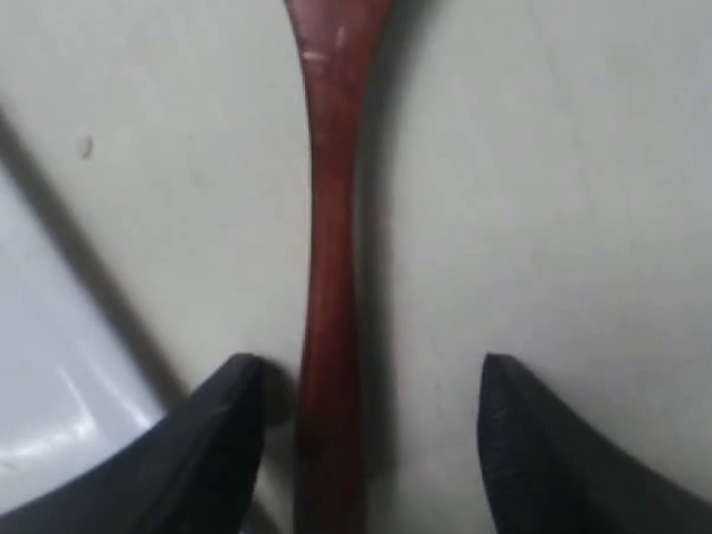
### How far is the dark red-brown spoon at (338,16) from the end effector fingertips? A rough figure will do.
0.07 m

